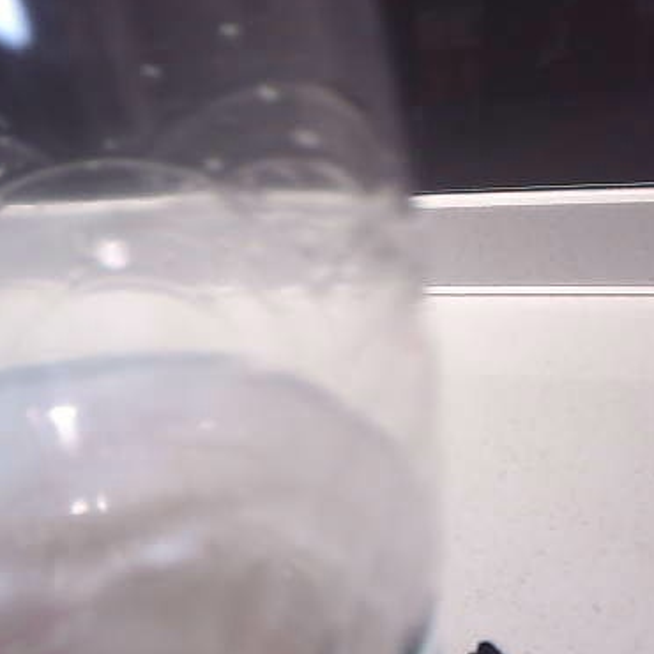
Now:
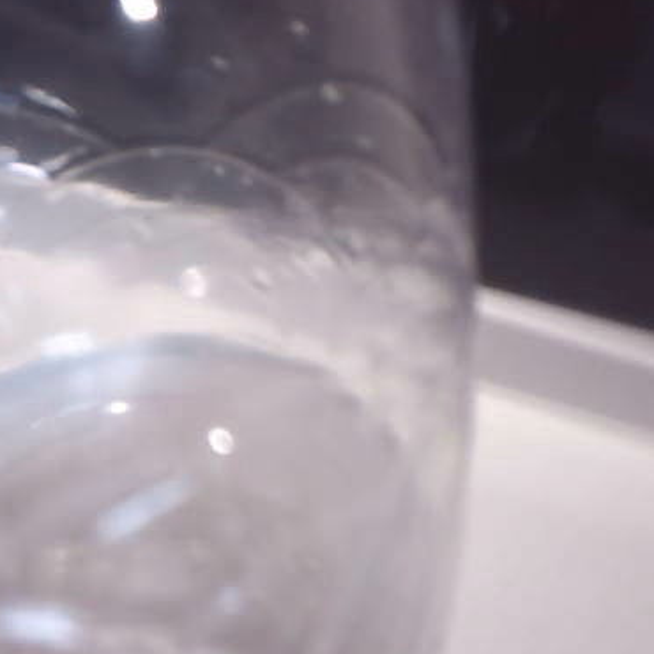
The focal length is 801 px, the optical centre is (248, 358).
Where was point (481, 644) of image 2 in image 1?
[616, 526]
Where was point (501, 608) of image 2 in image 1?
[631, 486]
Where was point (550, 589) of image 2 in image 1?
out of view
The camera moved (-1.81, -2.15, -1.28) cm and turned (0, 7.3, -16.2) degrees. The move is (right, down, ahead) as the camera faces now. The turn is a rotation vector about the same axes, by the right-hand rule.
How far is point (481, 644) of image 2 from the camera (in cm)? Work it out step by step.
Same point in image 1: (616, 526)
Lens distortion: small
With the camera's turn undone = (616, 526) rotated by (0, -7.3, 16.2) degrees = (442, 596)
Disparity in y = 596 - 644 = -48 px
Pixels from centre = 596 - 358 = 238 px
Depth = (focal length · move down - pixels from centre · move ahead) / disparity = (801 · (-2.15) - 238 · (-1.28)) / (-48) = (-1722.15 - (-304.64)) / (-48) = -1417.51 / (-48) = 29.5 cm
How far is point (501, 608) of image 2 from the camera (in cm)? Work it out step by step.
Same point in image 1: (631, 486)
Lens distortion: small
With the camera's turn undone = (631, 486) rotated by (0, -7.3, 16.2) degrees = (466, 563)
Disparity in y = 563 - 608 = -45 px
Pixels from centre = 563 - 358 = 205 px
Depth = (focal length · move down - pixels from centre · move ahead) / disparity = (801 · (-2.15) - 205 · (-1.28)) / (-45) = (-1722.15 - (-262.4)) / (-45) = -1459.75 / (-45) = 32.4 cm
